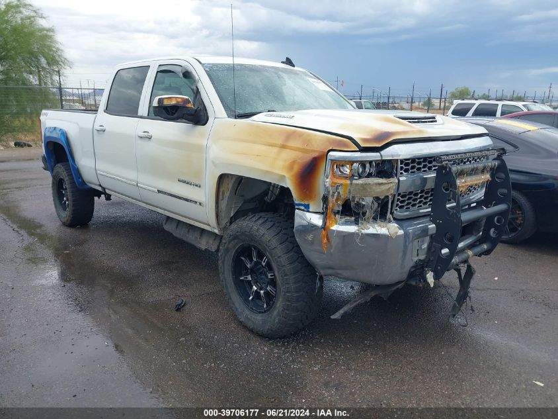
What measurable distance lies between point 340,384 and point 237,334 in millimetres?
952

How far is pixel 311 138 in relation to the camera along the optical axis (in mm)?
3021

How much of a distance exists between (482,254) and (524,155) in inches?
110

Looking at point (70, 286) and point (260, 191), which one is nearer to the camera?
point (260, 191)

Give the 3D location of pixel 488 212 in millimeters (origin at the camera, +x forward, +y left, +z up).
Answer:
(3483, -1549, -19)

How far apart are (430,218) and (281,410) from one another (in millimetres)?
1497

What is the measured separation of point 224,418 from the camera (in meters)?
2.72

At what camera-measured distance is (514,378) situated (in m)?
3.08

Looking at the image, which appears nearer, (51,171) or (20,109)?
(51,171)

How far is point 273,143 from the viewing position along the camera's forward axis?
3.25 metres

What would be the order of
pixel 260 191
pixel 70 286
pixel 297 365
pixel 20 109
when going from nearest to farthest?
pixel 297 365 < pixel 260 191 < pixel 70 286 < pixel 20 109

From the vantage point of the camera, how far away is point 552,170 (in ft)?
17.9

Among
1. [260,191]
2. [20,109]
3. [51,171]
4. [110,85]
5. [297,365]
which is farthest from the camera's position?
[20,109]

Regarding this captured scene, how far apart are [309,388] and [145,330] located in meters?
1.44

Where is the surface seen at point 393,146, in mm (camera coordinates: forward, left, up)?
(2921, -710, 389)

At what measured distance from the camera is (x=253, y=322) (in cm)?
356

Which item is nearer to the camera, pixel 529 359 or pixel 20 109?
pixel 529 359

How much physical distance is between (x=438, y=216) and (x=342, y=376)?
1.21 meters

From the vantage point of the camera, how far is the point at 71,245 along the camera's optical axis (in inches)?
227

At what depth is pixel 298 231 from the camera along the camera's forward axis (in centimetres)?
305

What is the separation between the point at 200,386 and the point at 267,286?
34.6 inches

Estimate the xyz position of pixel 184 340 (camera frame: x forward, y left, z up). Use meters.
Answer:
(3.54, 0.71, -0.98)

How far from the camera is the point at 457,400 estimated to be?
2.85 metres
